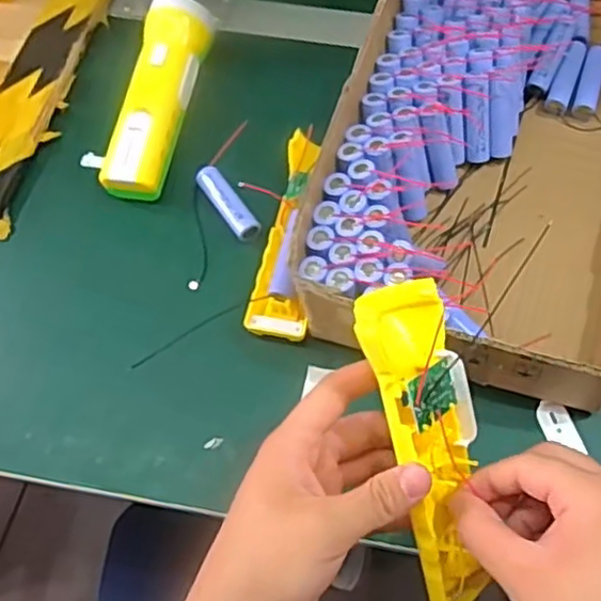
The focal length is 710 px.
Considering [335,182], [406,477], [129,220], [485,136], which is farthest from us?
[129,220]

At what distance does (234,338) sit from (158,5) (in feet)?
0.984

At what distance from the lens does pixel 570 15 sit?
0.561 metres

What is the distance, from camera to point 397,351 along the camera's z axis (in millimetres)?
330

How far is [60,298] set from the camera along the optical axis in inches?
21.82

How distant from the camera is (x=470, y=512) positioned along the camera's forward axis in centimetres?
31.7

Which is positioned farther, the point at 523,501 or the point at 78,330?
the point at 78,330

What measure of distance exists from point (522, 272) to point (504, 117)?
0.122 m

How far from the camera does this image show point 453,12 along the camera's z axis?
542 mm

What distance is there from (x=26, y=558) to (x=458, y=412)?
42.30 inches

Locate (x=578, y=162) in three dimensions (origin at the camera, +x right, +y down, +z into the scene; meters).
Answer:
(0.217, -0.107, 0.527)

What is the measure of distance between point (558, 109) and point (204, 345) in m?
0.328

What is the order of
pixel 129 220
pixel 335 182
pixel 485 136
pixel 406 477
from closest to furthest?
pixel 406 477, pixel 335 182, pixel 485 136, pixel 129 220

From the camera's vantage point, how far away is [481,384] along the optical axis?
1.517 ft

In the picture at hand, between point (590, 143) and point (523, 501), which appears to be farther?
point (590, 143)

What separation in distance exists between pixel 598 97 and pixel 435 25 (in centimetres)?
14.2

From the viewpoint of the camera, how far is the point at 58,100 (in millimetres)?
626

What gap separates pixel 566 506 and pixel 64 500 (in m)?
1.098

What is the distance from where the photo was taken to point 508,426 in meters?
0.465

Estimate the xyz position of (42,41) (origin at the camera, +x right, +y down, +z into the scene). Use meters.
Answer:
(-0.219, -0.226, 0.662)

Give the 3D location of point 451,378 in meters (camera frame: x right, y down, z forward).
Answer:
(0.075, 0.038, 0.342)

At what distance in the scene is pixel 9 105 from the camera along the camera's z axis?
2.032ft

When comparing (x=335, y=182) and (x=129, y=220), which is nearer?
(x=335, y=182)
